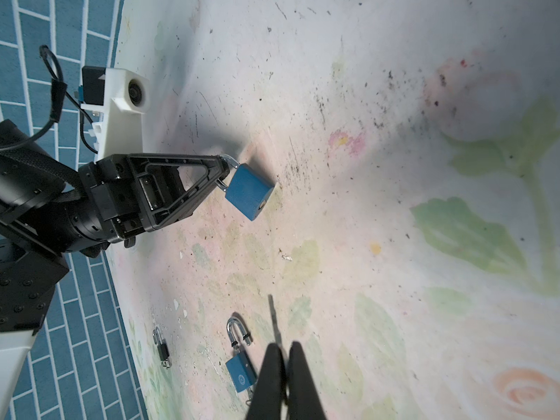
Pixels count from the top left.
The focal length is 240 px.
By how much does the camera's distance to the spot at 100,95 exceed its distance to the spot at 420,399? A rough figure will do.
Just about 2 in.
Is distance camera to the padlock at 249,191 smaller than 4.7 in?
No
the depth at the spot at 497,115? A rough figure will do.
It's 4 in away.
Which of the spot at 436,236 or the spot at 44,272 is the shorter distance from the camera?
The spot at 436,236.
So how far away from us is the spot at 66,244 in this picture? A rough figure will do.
About 9 in from the camera.
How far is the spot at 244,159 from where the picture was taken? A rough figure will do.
Maybe 9 in.
